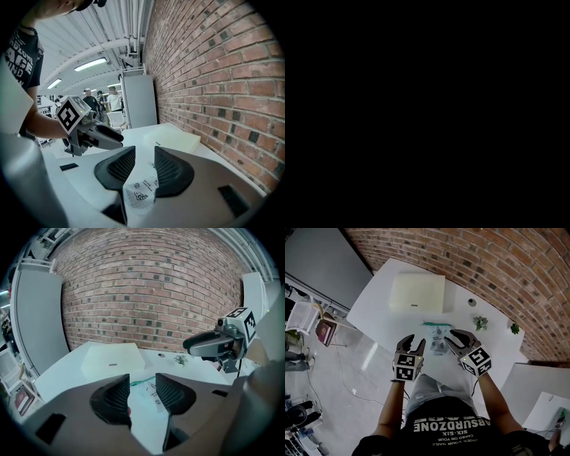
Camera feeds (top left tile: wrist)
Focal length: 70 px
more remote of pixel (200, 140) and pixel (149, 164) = Pixel (200, 140).
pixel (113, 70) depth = 291.6 centimetres.
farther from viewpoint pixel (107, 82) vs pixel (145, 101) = Pixel (107, 82).
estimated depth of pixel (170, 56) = 52.3 centimetres.
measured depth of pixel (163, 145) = 35.0 centimetres.
